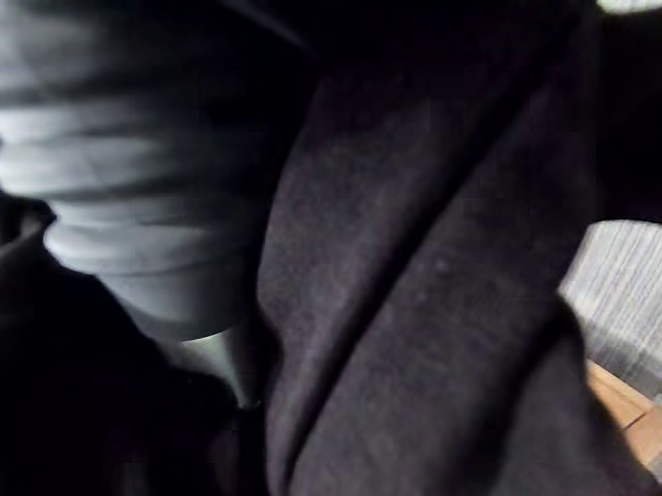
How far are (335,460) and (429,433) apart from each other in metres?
0.018

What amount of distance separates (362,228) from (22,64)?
83 mm

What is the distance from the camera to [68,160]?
5.8cm

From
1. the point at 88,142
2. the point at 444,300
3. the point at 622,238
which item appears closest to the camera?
the point at 88,142

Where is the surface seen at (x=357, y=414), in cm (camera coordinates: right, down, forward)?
(0.6, 2.9, 5.8)

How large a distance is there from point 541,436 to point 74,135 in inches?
4.40

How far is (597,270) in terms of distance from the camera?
1.819ft

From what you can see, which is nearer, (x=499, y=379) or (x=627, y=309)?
(x=499, y=379)

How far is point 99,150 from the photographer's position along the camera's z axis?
0.170ft

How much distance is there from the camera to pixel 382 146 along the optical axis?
6.2 centimetres

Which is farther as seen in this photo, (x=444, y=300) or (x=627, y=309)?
(x=627, y=309)

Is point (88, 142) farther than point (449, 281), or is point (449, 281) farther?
point (449, 281)

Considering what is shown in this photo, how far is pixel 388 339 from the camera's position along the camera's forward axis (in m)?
0.078

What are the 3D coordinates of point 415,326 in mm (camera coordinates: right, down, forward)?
(18, 13, 62)

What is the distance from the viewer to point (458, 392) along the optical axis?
2.37 inches

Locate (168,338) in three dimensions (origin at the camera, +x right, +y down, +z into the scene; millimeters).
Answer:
(-33, 17, 66)

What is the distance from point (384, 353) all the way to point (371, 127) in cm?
4.4

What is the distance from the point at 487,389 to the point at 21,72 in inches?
4.85

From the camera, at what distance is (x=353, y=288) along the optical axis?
0.060 metres

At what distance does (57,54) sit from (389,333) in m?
0.098

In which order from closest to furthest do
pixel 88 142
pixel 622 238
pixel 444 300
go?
pixel 88 142 < pixel 444 300 < pixel 622 238

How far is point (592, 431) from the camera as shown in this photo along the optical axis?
0.215 feet

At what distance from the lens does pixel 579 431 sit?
0.066 meters
